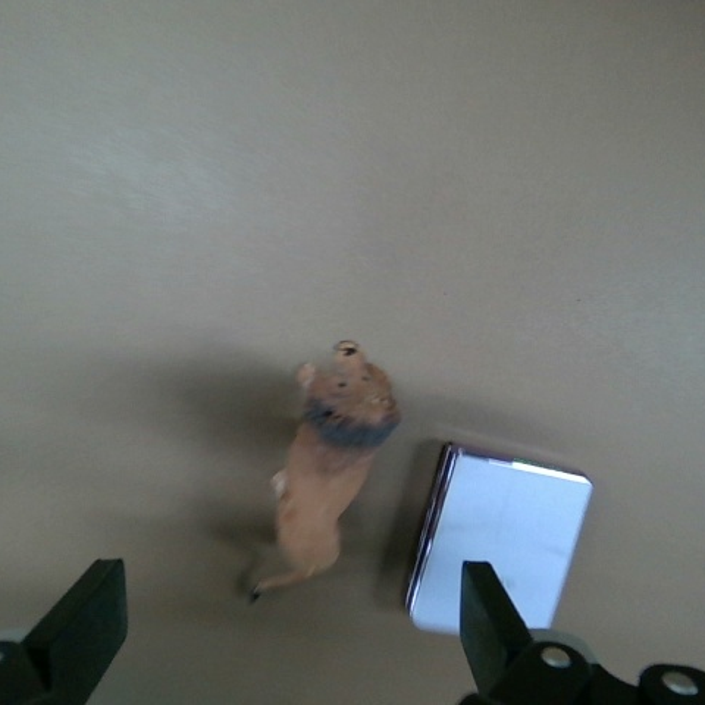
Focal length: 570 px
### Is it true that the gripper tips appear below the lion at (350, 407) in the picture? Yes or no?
Yes.

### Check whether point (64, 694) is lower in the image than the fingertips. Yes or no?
Yes.

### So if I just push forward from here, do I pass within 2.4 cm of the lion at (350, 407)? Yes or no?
No.

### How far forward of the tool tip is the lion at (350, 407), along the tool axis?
1.3 in.

